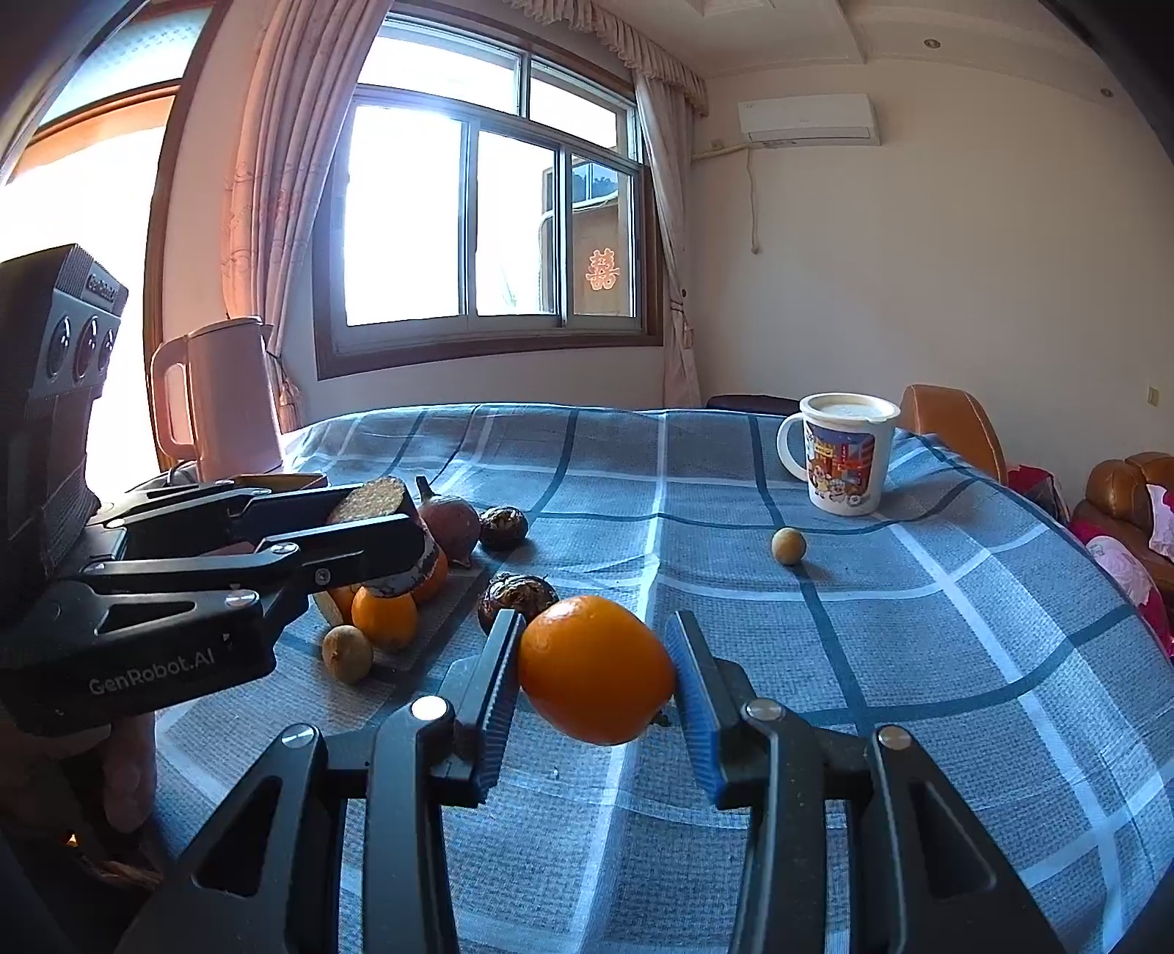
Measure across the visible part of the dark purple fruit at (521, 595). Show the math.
Physical size ≈ 4.1 cm
Edge pixels: (476, 609), (552, 587)
Apparent size = sqrt((552 - 476)^2 + (609 - 587)^2) = 79 px
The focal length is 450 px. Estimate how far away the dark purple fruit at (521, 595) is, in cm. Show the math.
Depth = focal length * physical size / apparent size = 450 * 4.1 / 79 = 23.4 cm
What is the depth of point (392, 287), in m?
1.322
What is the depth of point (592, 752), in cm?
15.6
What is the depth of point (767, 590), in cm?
26.3
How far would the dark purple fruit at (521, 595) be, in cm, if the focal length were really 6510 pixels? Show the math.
Depth = focal length * physical size / apparent size = 6510 * 4.1 / 79 = 337.9 cm
